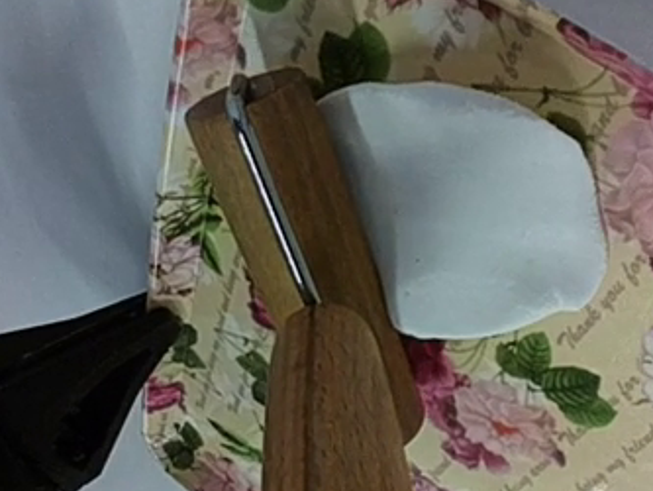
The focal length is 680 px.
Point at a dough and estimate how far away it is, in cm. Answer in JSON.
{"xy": [473, 193], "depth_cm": 15.1}
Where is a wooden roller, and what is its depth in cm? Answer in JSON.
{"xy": [295, 140], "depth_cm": 14.6}
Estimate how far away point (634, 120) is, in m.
0.133
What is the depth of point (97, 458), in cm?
24.4
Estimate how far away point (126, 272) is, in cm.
28.1
